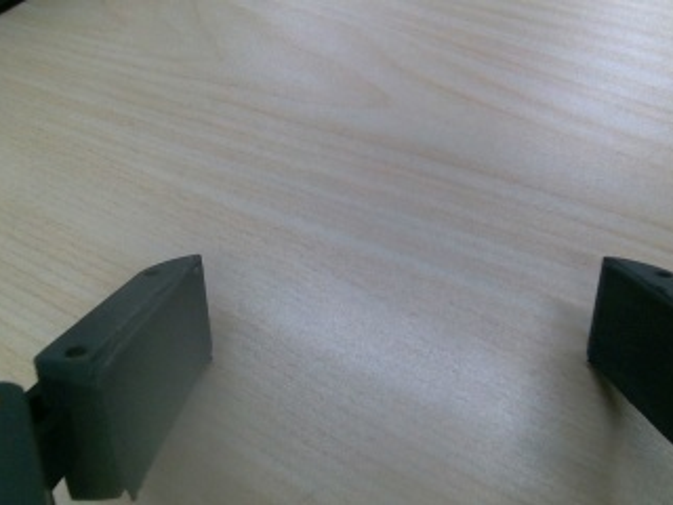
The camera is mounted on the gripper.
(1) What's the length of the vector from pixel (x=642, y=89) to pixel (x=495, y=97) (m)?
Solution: 0.054
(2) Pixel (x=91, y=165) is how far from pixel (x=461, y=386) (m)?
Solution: 0.143
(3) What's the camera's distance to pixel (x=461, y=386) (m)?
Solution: 0.118
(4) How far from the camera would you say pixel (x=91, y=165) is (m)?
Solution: 0.164
